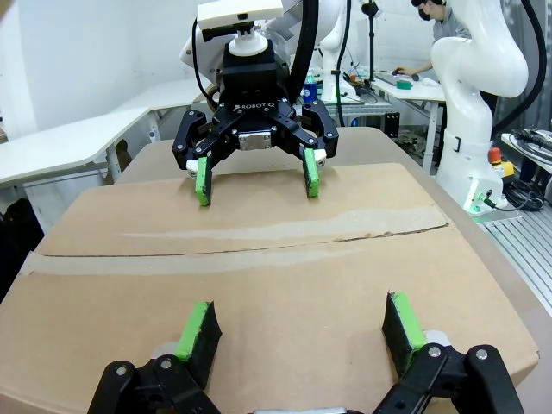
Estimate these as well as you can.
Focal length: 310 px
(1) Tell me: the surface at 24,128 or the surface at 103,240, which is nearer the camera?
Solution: the surface at 103,240
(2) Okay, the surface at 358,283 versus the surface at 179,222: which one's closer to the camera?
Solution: the surface at 358,283
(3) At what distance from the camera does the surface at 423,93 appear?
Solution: 157.0 centimetres
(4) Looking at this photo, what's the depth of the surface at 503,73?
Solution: 40.7 centimetres
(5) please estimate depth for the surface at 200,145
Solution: 26.7 centimetres
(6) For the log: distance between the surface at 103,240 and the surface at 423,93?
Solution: 182.4 centimetres
